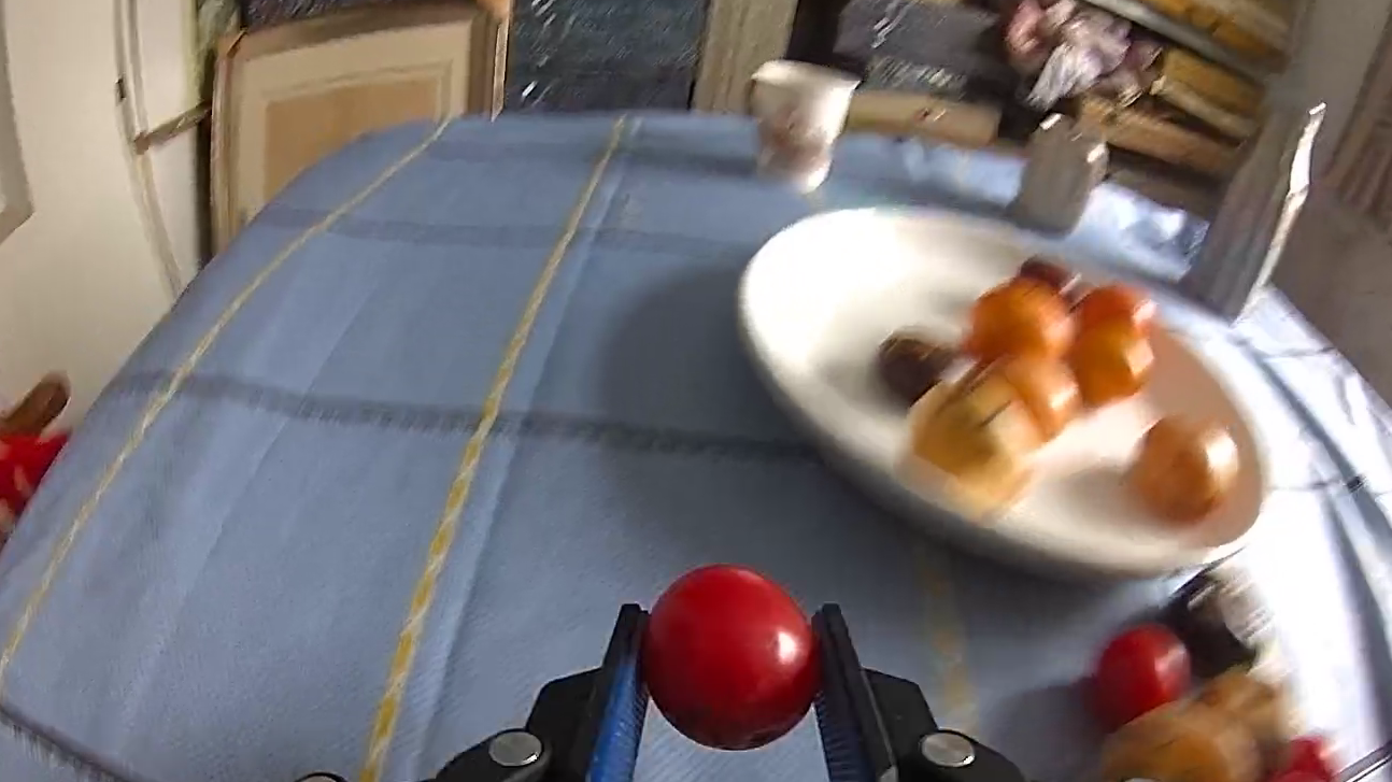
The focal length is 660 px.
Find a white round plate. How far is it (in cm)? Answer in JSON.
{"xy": [842, 280], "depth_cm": 31.7}
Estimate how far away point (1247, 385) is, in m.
0.354
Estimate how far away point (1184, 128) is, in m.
1.083
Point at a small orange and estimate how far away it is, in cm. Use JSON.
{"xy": [1016, 318], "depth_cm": 26.2}
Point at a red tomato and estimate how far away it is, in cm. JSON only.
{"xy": [728, 649], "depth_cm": 10.3}
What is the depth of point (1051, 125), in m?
0.444
